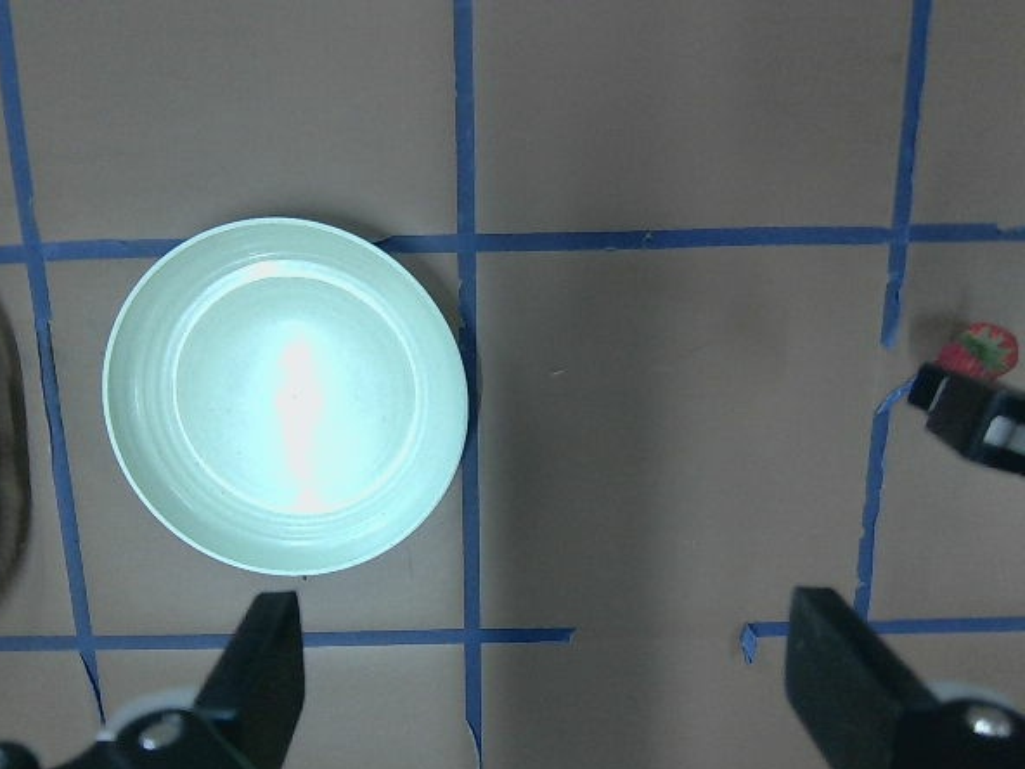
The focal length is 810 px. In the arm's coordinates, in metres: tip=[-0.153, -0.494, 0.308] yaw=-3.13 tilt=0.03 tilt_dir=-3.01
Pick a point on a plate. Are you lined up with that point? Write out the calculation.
Plate: pixel (288, 392)
Where the gripper would land: (503, 371)
Offset right in the image ≈ -0.122 m
Offset up in the image ≈ -0.009 m
Image right, in the arm's axes = (cos(yaw), sin(yaw)) = (cos(-3.13), sin(-3.13)) = (-1.000, -0.012)
Image up, in the arm's axes = (-sin(yaw), cos(yaw)) = (0.012, -1.000)
Move = offset right * image right + offset up * image up = -0.122 * (-1.000, -0.012) + (-0.009) * (0.012, -1.000) = (0.122, 0.010) m
Goal = tip + move = (-0.153, -0.494) + (0.122, 0.010) = (-0.031, -0.484) m
Length of the move = sqrt(0.122^2 + 0.010^2) = 0.122 m
Lined up (within 0.02 m)? 0.122 >= 0.02, so no
